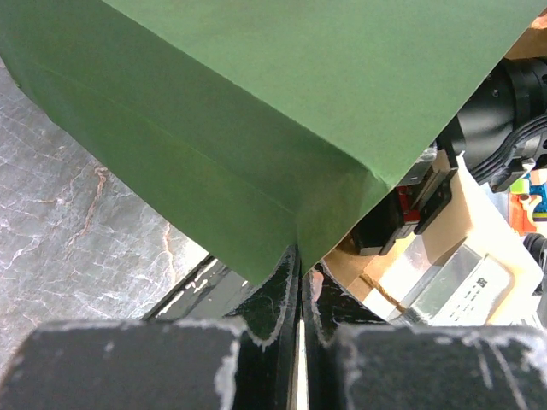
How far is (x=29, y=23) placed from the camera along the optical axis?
178mm

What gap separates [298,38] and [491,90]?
0.336 feet

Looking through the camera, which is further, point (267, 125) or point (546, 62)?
point (546, 62)

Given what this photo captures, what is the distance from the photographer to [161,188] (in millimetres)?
190

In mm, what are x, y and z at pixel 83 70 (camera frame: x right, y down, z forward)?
(-81, -58, 166)

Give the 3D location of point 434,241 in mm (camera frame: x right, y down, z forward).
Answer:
(70, 16, 155)

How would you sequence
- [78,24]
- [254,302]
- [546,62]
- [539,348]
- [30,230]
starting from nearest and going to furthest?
[539,348] < [254,302] < [78,24] < [546,62] < [30,230]

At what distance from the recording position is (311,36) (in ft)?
0.364

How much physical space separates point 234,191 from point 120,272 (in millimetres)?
202

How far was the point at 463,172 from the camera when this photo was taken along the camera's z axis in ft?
0.453

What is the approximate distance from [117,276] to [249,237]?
188mm

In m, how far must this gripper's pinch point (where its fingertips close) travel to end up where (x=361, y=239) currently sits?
0.069

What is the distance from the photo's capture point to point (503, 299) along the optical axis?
0.412 feet

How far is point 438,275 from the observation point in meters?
0.131

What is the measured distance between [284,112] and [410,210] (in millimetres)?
100

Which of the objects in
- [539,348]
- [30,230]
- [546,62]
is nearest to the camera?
[539,348]

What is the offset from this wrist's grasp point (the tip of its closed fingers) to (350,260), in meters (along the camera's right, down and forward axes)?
(0.033, 0.013, 0.061)

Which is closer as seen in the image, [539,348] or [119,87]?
[539,348]

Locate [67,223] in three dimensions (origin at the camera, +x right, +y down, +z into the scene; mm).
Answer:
(-151, 14, 285)

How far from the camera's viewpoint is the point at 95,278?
293 mm

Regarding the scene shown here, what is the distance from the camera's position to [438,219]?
0.155 metres

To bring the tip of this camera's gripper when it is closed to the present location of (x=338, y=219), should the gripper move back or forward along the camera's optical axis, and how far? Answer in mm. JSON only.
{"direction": "back", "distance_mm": 40}

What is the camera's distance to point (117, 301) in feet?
0.988

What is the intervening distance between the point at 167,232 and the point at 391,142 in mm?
264

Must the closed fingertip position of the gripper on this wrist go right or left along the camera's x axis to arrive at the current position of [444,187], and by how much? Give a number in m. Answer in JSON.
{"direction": "right", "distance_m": 0.059}

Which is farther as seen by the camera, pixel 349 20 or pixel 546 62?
pixel 546 62

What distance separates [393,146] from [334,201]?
0.076 feet
